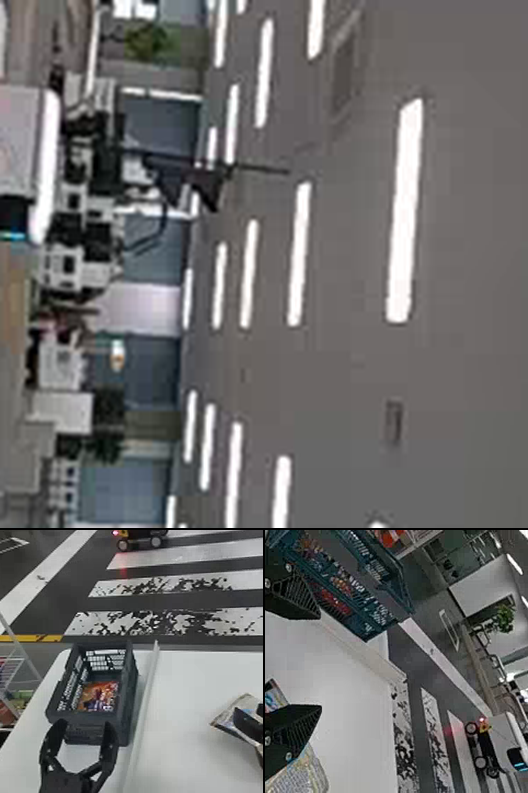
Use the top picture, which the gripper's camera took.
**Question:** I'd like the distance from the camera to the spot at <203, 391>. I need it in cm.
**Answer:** 1134.7 centimetres.

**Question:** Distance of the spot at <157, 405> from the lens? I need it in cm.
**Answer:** 1351.2 centimetres.

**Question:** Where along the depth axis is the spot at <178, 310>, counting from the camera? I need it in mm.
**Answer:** 13725 millimetres.

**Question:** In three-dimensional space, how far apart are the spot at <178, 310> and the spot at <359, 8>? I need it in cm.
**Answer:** 860.1 centimetres.

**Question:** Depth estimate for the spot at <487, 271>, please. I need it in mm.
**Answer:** 3533 millimetres.

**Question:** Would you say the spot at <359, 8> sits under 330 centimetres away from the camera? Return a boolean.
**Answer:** False

